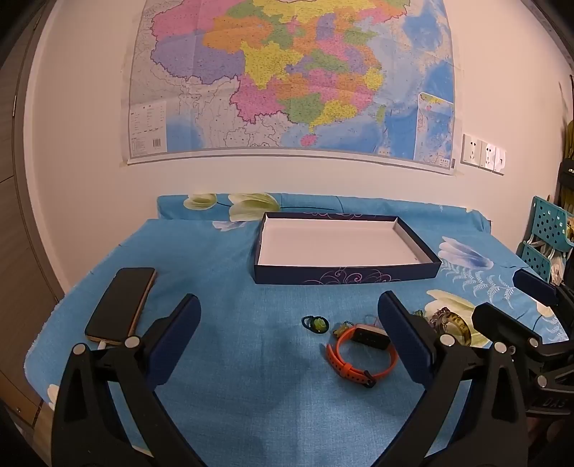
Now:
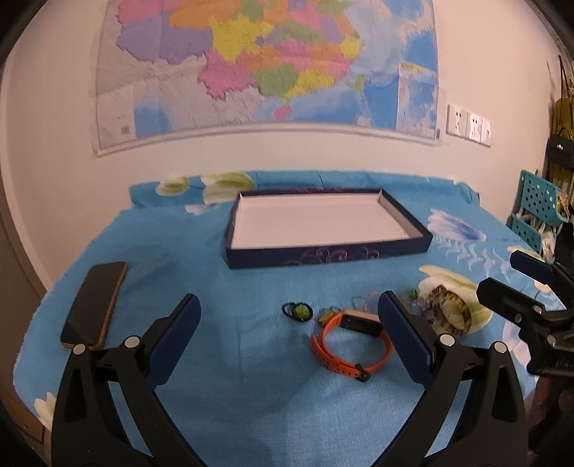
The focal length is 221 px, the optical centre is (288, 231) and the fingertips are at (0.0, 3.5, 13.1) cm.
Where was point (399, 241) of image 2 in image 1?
[410, 266]
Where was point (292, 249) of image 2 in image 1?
[314, 269]
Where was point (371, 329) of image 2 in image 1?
[379, 343]
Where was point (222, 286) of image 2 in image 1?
[248, 298]
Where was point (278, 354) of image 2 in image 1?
[296, 360]
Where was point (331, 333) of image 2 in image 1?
[344, 345]
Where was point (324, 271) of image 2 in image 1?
[340, 290]
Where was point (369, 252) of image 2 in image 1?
[382, 276]
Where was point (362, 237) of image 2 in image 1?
[376, 261]
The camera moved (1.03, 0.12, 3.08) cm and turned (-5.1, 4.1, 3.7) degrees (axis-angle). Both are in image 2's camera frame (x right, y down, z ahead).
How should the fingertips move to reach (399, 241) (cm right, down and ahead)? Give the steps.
In image 1: (410, 266)
Lens distortion: too large to triangulate
Estimated depth: about 27.6 cm
Right of the camera: about 15.1 cm
Down from the camera: about 1.4 cm
From the fingertips = (right, down, depth) - fingertips = (15.1, 1.4, 27.6) - (0.0, 3.5, 13.1) = (15.1, -2.1, 14.5) cm
Between the fingers? no
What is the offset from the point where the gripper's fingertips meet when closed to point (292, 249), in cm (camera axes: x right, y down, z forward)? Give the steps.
In image 1: (314, 269)
Lens distortion: small
Without the rotation = (314, 269) rotated by (5.1, -4.1, -3.7) degrees = (300, 248)
Shift in x = 300 - 292 = 8 px, too small to triangulate
Estimated depth: about 26.3 cm
Right of the camera = (x - centre x) * depth / focal length = (292 - 288) * 26.3 / 221 = 0.5 cm
Down from the camera = (y - centre y) * depth / focal length = (249 - 231) * 26.3 / 221 = 2.1 cm
From the fingertips = (right, down, depth) - fingertips = (0.5, 2.1, 26.3) - (0.0, 3.5, 13.1) = (0.5, -1.4, 13.2) cm
Between the fingers? no
